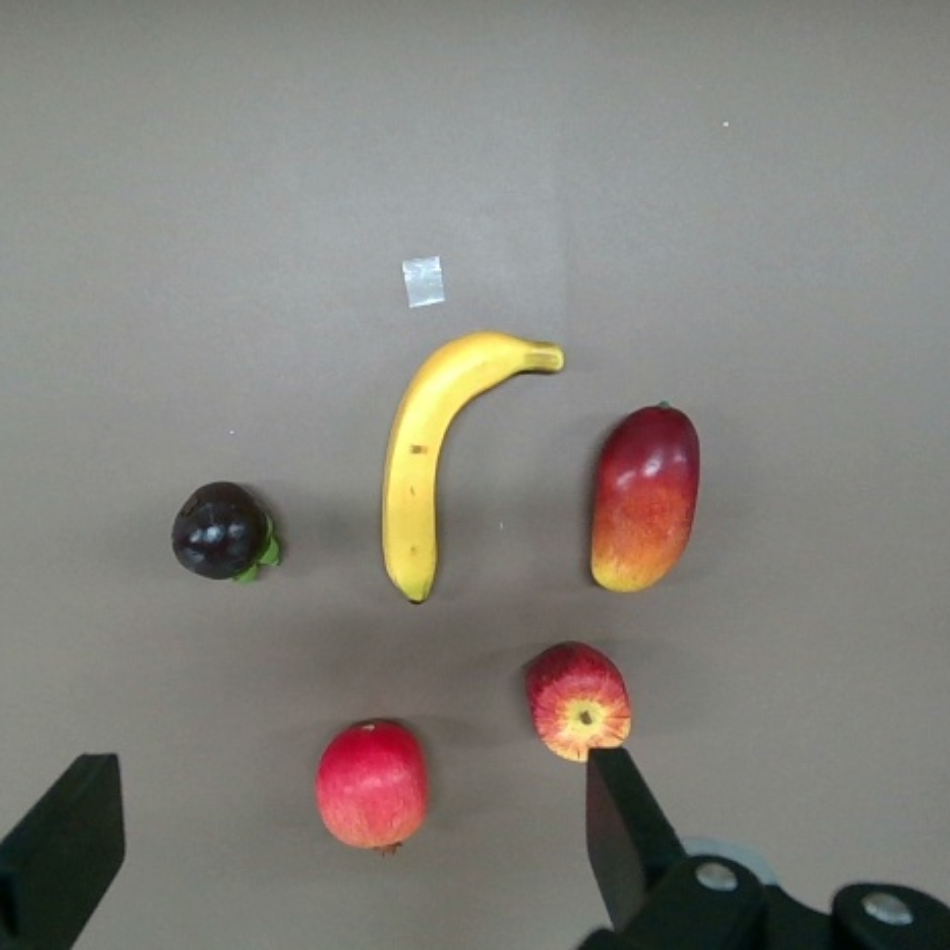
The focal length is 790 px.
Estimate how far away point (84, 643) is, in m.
0.561
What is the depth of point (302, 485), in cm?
53.9
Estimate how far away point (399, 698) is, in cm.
56.1
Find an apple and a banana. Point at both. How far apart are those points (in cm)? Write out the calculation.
Apple: at (576, 690), depth ≈ 49.6 cm
Banana: at (472, 361), depth ≈ 49.5 cm
Gap in the image plane ≈ 21.7 cm
Depth gap = 49.6 − 49.5 = 0.1 cm
Straight-line distance = √(gap in the image plane² + depth gap²) = √(21.7² + 0.1²) = 21.7 cm
